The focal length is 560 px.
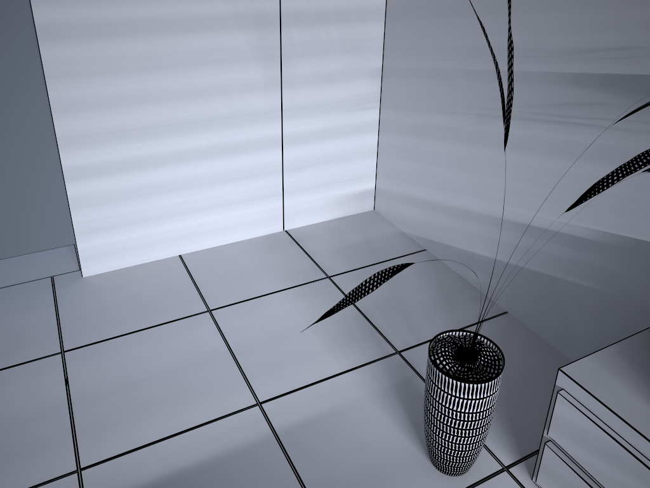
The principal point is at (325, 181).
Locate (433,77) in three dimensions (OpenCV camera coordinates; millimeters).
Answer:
(525, -501, 2699)

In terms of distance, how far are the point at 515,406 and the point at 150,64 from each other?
2041 millimetres

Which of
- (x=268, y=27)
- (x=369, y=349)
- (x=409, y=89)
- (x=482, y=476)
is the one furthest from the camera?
(x=409, y=89)

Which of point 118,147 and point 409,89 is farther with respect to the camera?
point 409,89

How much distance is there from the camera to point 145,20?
7.94 ft

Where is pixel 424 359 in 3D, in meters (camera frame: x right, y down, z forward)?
(0.40, 0.71, 2.23)

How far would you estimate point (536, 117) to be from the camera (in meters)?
2.18

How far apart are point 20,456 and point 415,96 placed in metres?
2.22

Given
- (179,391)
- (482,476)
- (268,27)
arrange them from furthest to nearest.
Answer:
1. (268,27)
2. (179,391)
3. (482,476)

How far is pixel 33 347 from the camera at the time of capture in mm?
2261

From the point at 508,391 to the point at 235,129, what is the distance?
170 centimetres

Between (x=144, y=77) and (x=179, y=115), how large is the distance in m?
0.24

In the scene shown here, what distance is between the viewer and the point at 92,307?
8.24 feet

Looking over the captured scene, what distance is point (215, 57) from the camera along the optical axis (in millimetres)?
2622

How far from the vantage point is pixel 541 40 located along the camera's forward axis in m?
2.10

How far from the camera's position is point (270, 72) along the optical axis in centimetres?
278

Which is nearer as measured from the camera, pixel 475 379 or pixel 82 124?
pixel 475 379

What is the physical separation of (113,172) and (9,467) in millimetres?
1262

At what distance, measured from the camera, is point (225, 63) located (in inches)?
105

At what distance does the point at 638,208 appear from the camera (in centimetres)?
187

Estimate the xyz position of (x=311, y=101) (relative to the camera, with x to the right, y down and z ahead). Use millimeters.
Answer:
(-69, -420, 2951)

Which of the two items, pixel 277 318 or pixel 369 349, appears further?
pixel 277 318

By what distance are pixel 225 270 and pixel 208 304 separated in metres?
0.28
